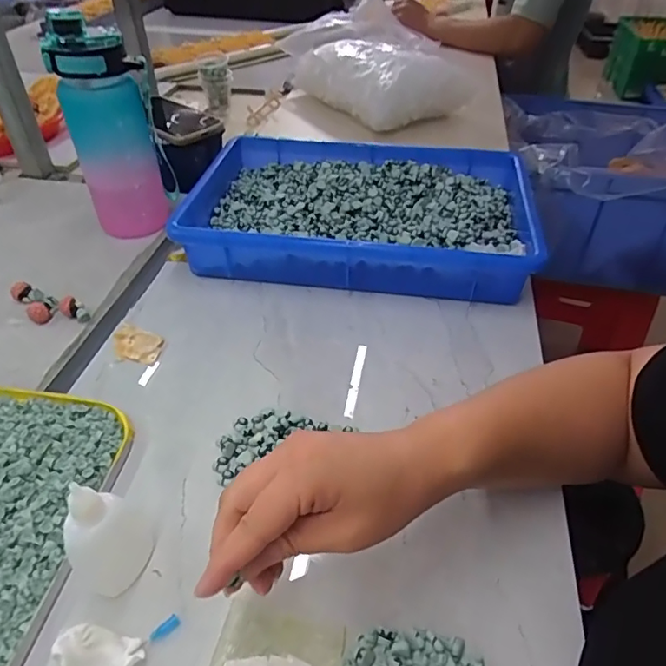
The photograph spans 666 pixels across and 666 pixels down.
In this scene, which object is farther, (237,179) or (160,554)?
(237,179)

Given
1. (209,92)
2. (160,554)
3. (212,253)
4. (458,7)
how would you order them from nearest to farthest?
(160,554) < (212,253) < (209,92) < (458,7)

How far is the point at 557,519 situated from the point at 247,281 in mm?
370

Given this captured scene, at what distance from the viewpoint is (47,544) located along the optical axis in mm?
327

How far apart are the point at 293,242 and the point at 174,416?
0.20 m

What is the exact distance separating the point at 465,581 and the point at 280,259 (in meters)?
0.34

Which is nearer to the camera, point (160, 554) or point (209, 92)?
point (160, 554)

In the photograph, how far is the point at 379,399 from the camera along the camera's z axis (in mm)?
439

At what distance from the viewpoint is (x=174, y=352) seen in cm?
48.5

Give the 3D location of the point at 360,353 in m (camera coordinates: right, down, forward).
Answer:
(0.025, 0.019, 0.475)

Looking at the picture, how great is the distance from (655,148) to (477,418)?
90.1cm

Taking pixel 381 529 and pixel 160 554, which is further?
pixel 160 554

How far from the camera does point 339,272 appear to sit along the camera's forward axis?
53.7 centimetres

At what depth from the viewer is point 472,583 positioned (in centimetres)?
32.5

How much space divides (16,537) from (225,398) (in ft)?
0.57

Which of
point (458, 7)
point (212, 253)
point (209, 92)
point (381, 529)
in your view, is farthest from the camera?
point (458, 7)

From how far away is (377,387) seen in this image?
44.9cm

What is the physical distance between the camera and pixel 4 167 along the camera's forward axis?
787 mm

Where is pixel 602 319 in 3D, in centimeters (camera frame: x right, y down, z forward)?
(80.7, -4.1, 157.6)

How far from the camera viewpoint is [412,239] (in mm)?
546

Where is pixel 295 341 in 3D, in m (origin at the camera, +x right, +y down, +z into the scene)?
(-0.035, 0.008, 0.493)

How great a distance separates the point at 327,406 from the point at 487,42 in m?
1.20

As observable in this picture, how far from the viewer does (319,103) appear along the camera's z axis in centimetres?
96.7
